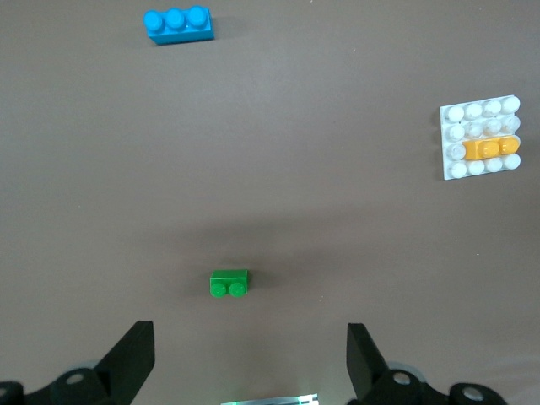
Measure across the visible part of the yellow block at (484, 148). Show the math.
Physical size: about 8.9 cm
Edges: (465, 151), (519, 143)
Size in pixels = sqrt((519 - 465)^2 + (151 - 143)^2) = 55 px
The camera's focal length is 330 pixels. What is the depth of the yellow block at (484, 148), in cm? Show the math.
Depth = focal length * physical size / size in pixels = 330 * 8.9 / 55 = 53.4 cm
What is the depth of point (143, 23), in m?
0.510
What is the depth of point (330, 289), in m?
0.613
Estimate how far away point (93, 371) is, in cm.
10.7
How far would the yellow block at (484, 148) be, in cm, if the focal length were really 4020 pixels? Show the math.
Depth = focal length * physical size / size in pixels = 4020 * 8.9 / 55 = 650.5 cm
